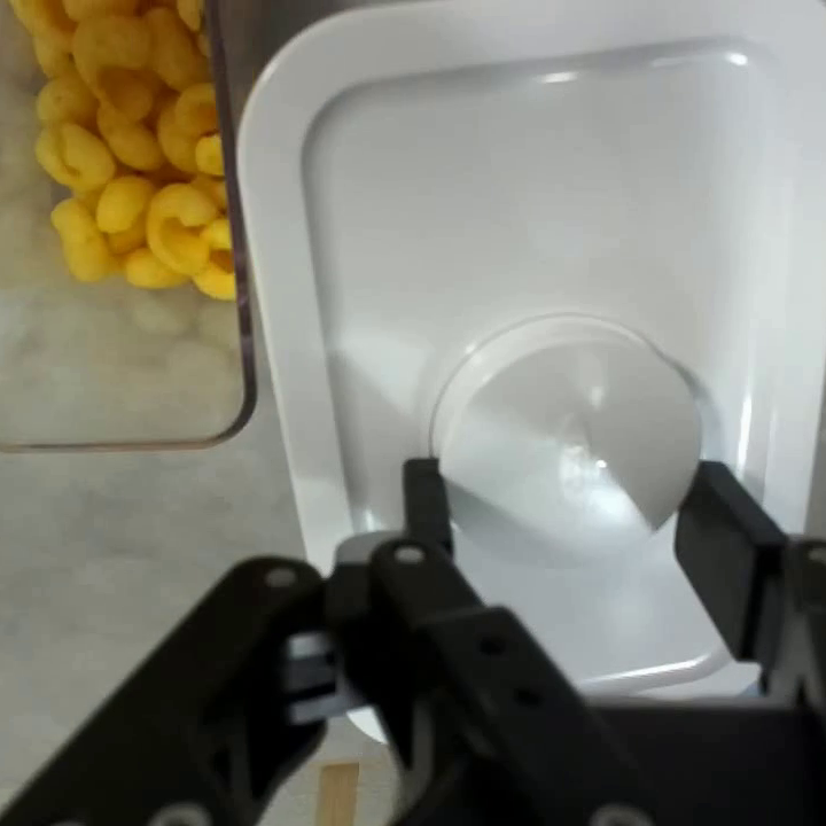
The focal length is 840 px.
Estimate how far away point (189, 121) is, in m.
0.335
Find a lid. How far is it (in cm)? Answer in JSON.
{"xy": [542, 185], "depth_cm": 15.0}
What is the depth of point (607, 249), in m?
0.156
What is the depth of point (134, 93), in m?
0.336
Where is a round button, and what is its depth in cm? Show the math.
Position in the image: (568, 439)
Endpoints: (532, 321), (604, 559)
Size in the image = √((604 - 532)² + (559 - 321)²) = 249 px
Real size ≈ 5.0 cm
Depth = focal length × real size / size in the image = 840 × 5.0 / 249 = 16.9 cm
